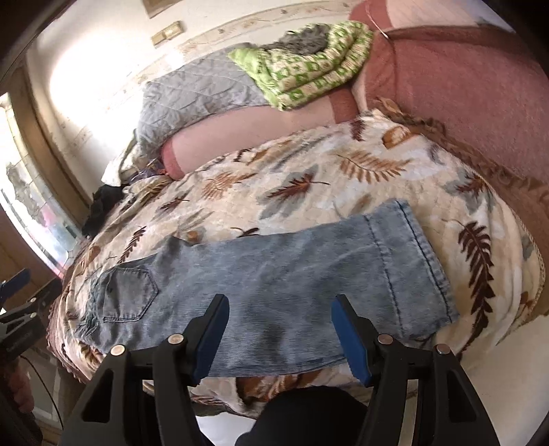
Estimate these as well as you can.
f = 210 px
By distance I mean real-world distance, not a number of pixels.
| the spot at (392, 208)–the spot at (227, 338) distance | 26 cm |
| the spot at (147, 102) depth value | 64 cm |
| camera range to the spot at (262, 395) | 20 cm |
